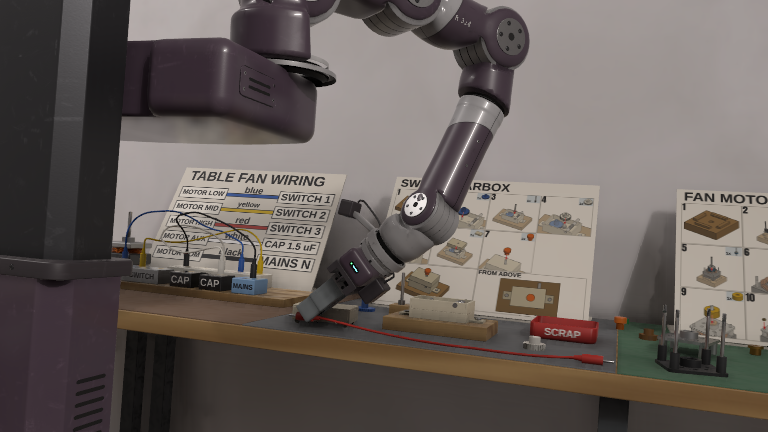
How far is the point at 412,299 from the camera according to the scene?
105.6 centimetres

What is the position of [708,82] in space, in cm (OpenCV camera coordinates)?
(64.0, -26.3, 135.6)

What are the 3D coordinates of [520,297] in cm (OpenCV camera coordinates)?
(25.2, 15.0, 126.7)

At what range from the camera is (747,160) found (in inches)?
52.30

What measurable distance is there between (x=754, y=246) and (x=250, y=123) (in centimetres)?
93.8

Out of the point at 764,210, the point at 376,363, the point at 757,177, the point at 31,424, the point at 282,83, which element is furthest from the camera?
the point at 757,177

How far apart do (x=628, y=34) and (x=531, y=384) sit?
857 millimetres

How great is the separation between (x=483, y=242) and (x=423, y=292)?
15.5 cm

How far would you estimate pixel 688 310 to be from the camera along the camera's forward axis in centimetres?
117.7

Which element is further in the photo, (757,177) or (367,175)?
(367,175)

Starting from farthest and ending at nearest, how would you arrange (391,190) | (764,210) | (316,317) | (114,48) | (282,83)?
(391,190) > (764,210) > (316,317) > (282,83) > (114,48)

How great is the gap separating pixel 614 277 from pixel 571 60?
0.460 metres

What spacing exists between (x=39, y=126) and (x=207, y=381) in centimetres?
118.1

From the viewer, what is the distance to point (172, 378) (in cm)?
168.7

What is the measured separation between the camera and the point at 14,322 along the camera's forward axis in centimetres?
61.8

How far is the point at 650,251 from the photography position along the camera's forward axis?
4.526 ft

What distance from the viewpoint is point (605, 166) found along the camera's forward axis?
4.637 feet

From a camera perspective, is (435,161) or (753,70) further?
(753,70)

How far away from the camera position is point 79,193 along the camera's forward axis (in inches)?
25.28

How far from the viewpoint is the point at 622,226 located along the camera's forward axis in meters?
1.398

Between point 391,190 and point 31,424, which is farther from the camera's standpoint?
point 391,190

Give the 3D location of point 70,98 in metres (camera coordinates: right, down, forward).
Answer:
(-0.290, -0.109, 0.636)

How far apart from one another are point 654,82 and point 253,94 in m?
0.971
